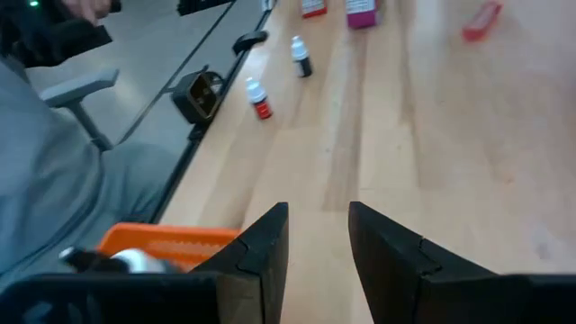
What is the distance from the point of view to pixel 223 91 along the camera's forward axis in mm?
402

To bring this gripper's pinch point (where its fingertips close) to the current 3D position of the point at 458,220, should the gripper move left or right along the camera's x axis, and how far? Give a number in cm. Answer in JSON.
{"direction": "right", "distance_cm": 10.3}

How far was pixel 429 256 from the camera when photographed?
0.064m

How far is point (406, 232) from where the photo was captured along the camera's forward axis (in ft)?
0.253

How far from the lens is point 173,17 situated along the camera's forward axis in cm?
378.4

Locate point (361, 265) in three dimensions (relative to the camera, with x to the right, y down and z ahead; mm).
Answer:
(23, 32, 91)

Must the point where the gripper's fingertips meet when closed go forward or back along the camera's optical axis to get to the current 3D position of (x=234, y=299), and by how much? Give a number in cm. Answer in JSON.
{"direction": "back", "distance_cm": 6.9}

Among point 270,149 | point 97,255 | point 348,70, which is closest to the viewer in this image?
point 97,255

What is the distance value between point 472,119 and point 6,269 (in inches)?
31.58

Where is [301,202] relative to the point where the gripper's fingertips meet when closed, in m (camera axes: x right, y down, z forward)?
(0.000, 0.014, 0.133)

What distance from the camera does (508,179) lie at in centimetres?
20.1

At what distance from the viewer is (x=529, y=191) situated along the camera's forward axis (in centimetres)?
19.1

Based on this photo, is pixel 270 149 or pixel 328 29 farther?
pixel 328 29

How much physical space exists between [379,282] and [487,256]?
5.40 inches

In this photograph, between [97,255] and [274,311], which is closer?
[274,311]

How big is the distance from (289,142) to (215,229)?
0.141 meters

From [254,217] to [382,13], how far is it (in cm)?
34.1

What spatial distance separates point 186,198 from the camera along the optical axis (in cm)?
28.8

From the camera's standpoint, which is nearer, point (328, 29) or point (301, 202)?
point (301, 202)

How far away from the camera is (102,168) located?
28.95 inches

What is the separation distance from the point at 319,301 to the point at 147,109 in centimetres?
246.9

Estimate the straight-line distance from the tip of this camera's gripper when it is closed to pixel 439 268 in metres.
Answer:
0.055

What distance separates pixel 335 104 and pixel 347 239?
15.8cm

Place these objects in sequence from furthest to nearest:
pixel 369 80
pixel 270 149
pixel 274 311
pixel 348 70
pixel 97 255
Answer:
pixel 348 70 > pixel 369 80 > pixel 270 149 > pixel 97 255 > pixel 274 311

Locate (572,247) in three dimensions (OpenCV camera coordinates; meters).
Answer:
(0.161, 0.048, 0.164)

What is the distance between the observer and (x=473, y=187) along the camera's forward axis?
205 millimetres

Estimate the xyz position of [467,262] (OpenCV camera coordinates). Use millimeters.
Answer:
(38, 21, 62)
